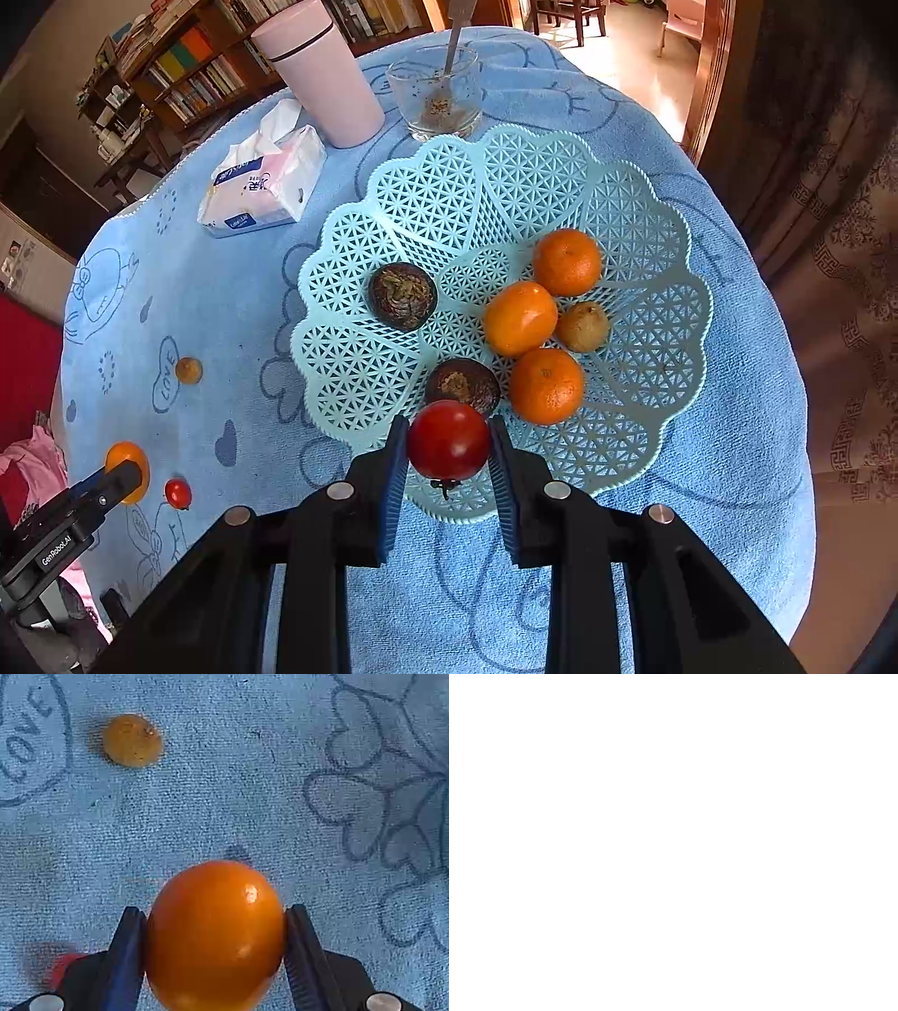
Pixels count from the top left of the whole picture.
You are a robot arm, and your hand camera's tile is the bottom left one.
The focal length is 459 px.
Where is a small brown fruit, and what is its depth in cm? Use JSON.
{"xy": [132, 740], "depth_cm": 20.8}
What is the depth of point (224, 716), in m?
0.242
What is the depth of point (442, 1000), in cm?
21.3
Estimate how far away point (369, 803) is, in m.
0.243
